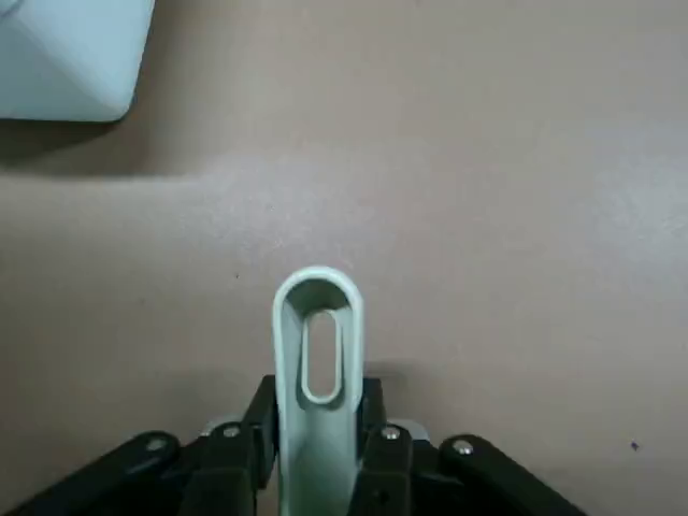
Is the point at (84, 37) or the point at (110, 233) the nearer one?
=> The point at (84, 37)
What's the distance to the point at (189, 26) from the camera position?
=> 11.4 inches
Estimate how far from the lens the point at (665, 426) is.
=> 8.4 inches
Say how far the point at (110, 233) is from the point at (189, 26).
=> 6.1 inches
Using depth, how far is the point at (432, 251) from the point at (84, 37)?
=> 8.8 inches
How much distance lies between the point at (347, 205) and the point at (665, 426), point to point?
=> 8.1 inches
